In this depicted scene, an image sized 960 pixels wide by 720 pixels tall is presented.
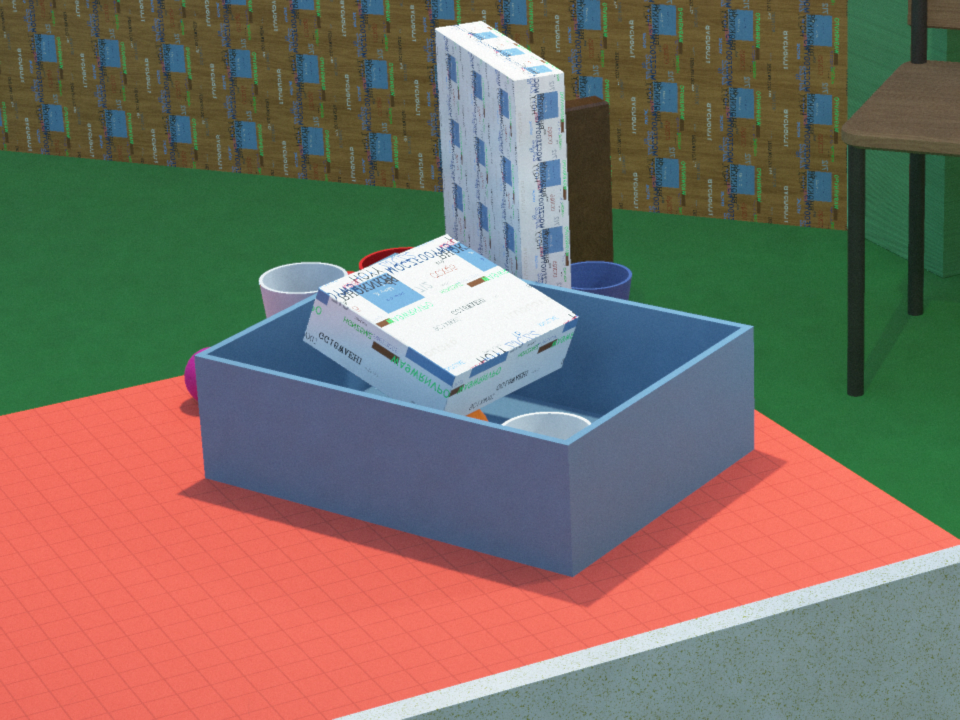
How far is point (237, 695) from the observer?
223.2cm

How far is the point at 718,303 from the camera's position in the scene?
5.17 m

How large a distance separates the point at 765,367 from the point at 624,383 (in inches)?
88.24

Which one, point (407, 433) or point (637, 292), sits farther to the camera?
point (637, 292)

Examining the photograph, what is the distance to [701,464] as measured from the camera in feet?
8.34

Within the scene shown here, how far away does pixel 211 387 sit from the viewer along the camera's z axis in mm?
2569

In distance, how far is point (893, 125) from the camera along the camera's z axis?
4.59 metres

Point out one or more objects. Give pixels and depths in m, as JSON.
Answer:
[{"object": "box", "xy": [504, 152], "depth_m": 2.708}]

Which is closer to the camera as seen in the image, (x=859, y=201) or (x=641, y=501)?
(x=641, y=501)

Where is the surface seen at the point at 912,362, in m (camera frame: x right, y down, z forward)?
(0.732, 0.004, 4.877)

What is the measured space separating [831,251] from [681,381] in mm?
2958

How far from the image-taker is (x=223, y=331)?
16.903 feet

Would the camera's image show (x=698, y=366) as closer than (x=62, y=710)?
No

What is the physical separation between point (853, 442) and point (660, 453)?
7.054ft

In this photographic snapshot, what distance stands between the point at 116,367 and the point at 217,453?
245.6cm

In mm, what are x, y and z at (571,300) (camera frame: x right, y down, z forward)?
(85, -55, 2675)

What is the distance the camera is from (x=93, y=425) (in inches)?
107.77

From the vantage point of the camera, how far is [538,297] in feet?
8.64
